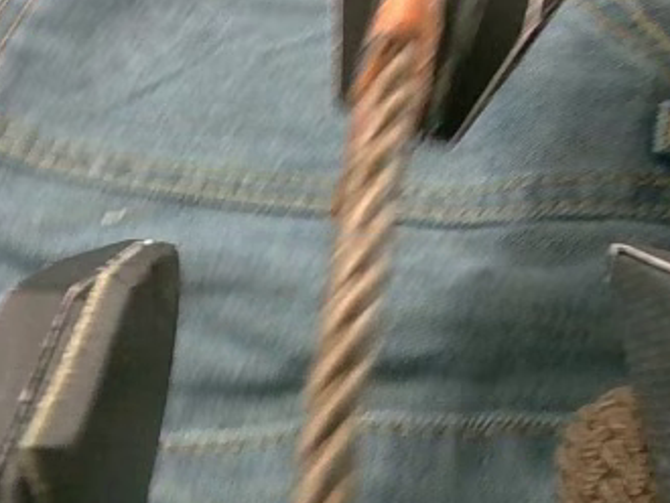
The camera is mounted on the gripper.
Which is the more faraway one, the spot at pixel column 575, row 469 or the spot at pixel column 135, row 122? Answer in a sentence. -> Of the spot at pixel column 575, row 469 and the spot at pixel column 135, row 122, the more remote from the camera is the spot at pixel column 135, row 122.
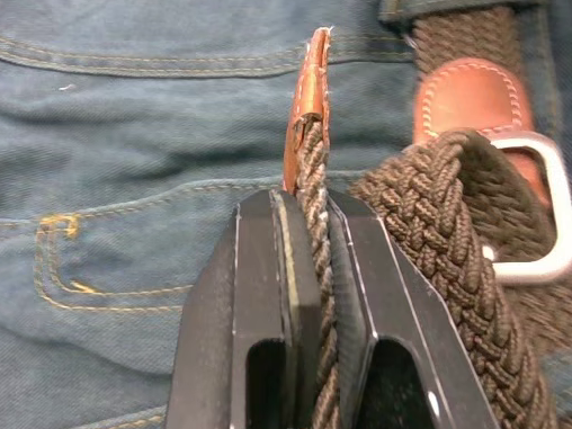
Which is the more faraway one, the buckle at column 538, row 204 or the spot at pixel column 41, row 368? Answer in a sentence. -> Of the buckle at column 538, row 204 and the spot at pixel column 41, row 368, the more remote from the camera is the spot at pixel column 41, row 368.
